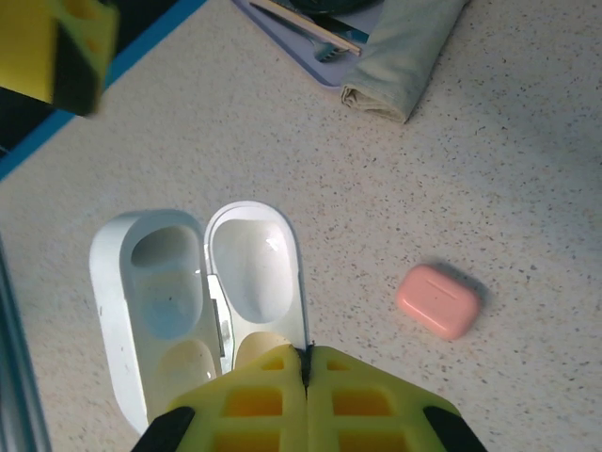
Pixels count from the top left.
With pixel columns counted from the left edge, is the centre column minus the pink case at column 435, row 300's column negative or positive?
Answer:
negative
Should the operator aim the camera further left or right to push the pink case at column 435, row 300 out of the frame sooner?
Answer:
left
